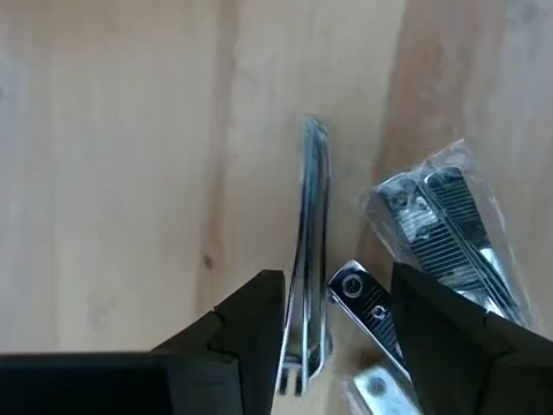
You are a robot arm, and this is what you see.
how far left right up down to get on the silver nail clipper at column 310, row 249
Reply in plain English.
Roughly 0.3 inches to the left and 0.3 inches up.
